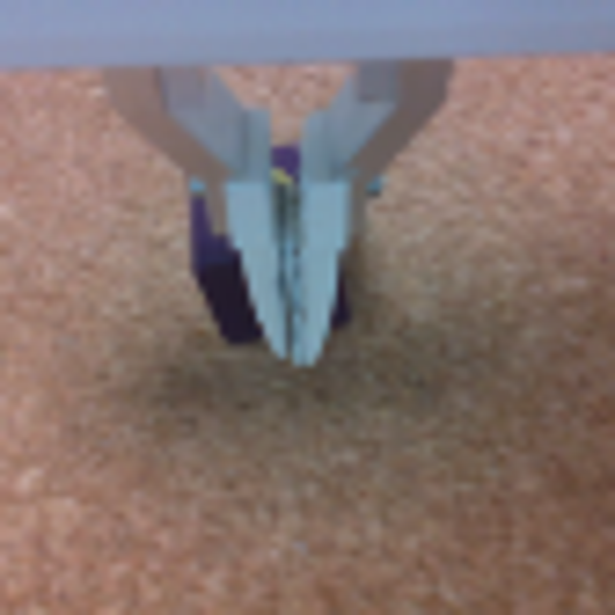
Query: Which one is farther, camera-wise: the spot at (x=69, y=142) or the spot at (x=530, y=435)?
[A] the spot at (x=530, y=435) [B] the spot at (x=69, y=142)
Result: [B]
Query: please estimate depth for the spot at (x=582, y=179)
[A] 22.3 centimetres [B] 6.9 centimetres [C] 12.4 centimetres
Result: [A]
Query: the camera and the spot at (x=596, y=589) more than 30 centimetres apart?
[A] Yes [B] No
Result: [B]
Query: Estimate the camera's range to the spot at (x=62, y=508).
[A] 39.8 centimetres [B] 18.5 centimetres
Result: [B]
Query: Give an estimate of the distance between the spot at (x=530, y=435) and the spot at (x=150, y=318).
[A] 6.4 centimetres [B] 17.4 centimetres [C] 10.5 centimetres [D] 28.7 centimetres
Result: [C]
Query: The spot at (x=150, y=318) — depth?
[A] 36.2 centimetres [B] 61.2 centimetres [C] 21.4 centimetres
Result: [C]
